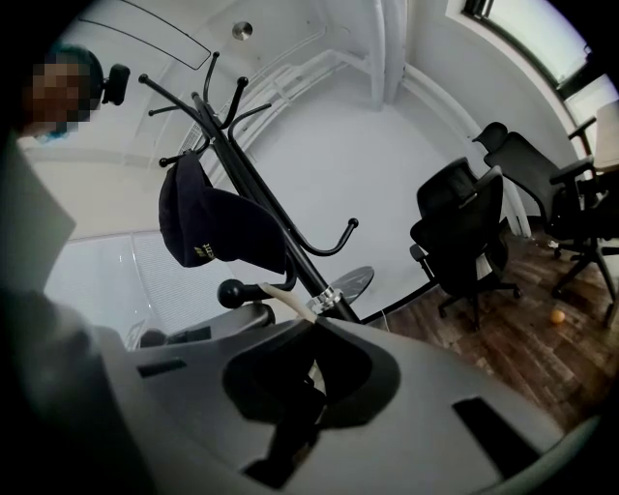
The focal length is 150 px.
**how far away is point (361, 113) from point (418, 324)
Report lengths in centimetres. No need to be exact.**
232

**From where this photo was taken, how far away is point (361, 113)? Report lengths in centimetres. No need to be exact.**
130

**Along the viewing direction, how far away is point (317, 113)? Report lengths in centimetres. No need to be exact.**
146

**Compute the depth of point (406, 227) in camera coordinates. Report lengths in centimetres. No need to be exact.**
134

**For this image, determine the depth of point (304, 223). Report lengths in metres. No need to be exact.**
1.70

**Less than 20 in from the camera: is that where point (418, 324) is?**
No

